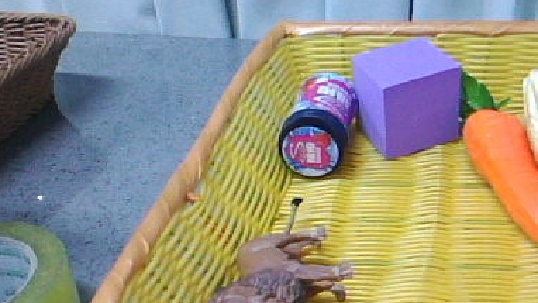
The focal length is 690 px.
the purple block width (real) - 0.08 m
